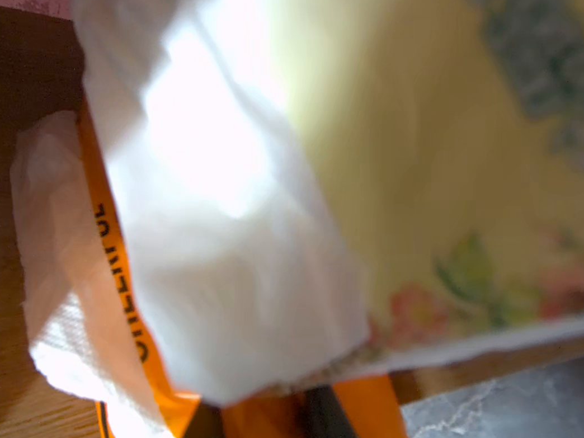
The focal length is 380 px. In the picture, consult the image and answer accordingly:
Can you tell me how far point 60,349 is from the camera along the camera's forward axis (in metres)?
0.109

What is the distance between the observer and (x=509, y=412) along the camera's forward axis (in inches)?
4.44

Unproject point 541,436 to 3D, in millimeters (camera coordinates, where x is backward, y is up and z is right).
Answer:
(-107, -52, 64)

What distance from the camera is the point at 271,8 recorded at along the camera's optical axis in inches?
2.04

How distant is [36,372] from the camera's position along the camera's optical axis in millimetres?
146

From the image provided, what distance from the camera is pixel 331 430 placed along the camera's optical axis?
78 mm

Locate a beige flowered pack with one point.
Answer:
[518,121]

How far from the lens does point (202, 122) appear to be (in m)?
0.064

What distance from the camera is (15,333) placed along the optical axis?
0.485ft

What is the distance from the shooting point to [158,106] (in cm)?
6.6

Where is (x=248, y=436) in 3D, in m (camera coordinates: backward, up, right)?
(-0.079, -0.041, -0.009)
